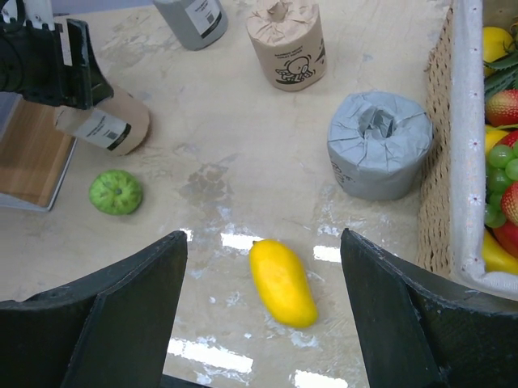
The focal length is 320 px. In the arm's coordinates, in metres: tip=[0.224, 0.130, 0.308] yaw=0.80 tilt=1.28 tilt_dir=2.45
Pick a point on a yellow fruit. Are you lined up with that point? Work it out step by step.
Yellow fruit: at (278, 270)
Where the gripper would land if it went straight down: (324, 295)
Offset right in the picture ≈ -0.048 m
Offset up in the picture ≈ 0.025 m
Picture right, in the arm's axes = (cos(yaw), sin(yaw)) = (cos(0.80), sin(0.80)) = (0.697, 0.717)
Picture up, in the arm's axes = (-sin(yaw), cos(yaw)) = (-0.717, 0.697)
Move = offset right × picture right + offset up × picture up = -0.048 × (0.697, 0.717) + 0.025 × (-0.717, 0.697) = (-0.051, -0.017) m
New position = tip + move = (0.224, 0.130) + (-0.051, -0.017) = (0.173, 0.113) m
Length of the move = √((-0.051)² + (-0.017)²) = 0.054 m
Lined up (within 0.02 m)? 0.054 ≥ 0.02, so no
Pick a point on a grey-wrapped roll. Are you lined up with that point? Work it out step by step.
Grey-wrapped roll: at (380, 137)
Where the gripper would land if it went straight down: (324, 295)
Offset right in the picture ≈ 0.084 m
Offset up in the picture ≈ 0.157 m
Picture right, in the arm's axes = (cos(yaw), sin(yaw)) = (cos(0.80), sin(0.80)) = (0.697, 0.717)
Picture up, in the arm's axes = (-sin(yaw), cos(yaw)) = (-0.717, 0.697)
Move = offset right × picture right + offset up × picture up = 0.084 × (0.697, 0.717) + 0.157 × (-0.717, 0.697) = (-0.054, 0.170) m
New position = tip + move = (0.224, 0.130) + (-0.054, 0.170) = (0.170, 0.300) m
Length of the move = √((-0.054)² + 0.170²) = 0.178 m
Lined up (within 0.02 m)? 0.178 ≥ 0.02, so no
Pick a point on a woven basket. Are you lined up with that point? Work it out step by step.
Woven basket: at (454, 169)
Where the gripper would land if it went straight down: (324, 295)
Offset right in the picture ≈ 0.129 m
Offset up in the picture ≈ 0.081 m
Picture right, in the arm's axes = (cos(yaw), sin(yaw)) = (cos(0.80), sin(0.80)) = (0.697, 0.717)
Picture up, in the arm's axes = (-sin(yaw), cos(yaw)) = (-0.717, 0.697)
Move = offset right × picture right + offset up × picture up = 0.129 × (0.697, 0.717) + 0.081 × (-0.717, 0.697) = (0.032, 0.149) m
New position = tip + move = (0.224, 0.130) + (0.032, 0.149) = (0.256, 0.279) m
Length of the move = √(0.032² + 0.149²) = 0.152 m
Lined up (within 0.02 m)? 0.152 ≥ 0.02, so no
